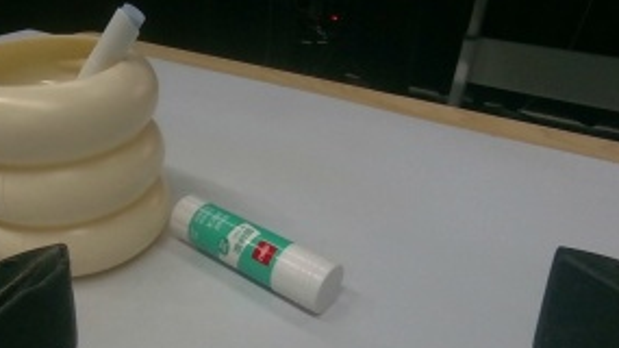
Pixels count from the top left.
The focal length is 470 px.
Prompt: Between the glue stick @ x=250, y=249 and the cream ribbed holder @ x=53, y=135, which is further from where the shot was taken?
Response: My answer is the glue stick.

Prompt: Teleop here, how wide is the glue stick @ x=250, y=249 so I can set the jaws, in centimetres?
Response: roughly 2.5 centimetres

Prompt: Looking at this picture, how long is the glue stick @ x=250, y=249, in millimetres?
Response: Looks like 99 millimetres.

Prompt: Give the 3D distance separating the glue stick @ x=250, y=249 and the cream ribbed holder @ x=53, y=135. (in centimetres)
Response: 10.1 centimetres

